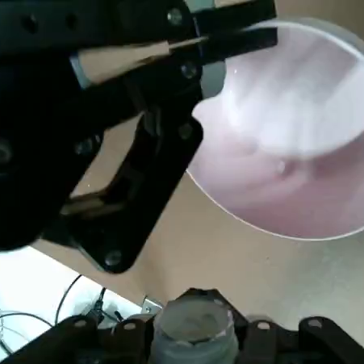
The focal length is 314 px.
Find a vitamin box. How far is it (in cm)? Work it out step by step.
Location: (193, 327)
Opposite edges: (153, 339), (236, 339)
Span in pixels = 236 − 153 = 83 px
Real span ≈ 2.6 cm
Depth = focal length × real span / span in pixels = 314 × 2.6 / 83 = 9.8 cm
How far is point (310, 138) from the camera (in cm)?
19.8
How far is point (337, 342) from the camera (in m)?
0.090
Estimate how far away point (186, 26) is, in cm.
10.1
